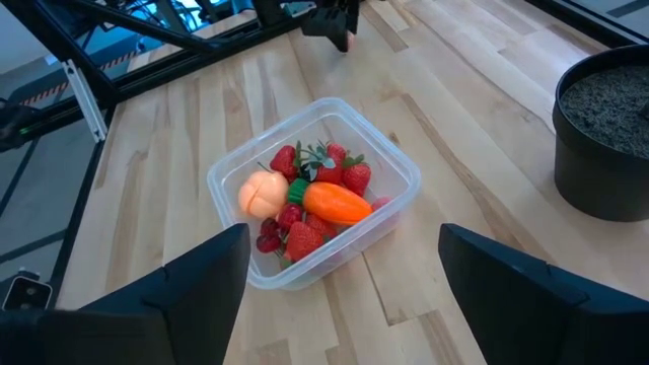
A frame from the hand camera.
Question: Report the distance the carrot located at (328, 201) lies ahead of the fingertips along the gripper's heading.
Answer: Depth-wise, along the approach, the carrot located at (328, 201) lies in front of the fingers by 7.8 in.

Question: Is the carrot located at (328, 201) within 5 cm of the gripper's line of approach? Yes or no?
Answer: no

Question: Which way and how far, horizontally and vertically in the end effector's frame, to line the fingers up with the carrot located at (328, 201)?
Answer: Aligning the claw with the carrot located at (328, 201) in the gripper's own frame takes 0.3 in left and 2.9 in down.

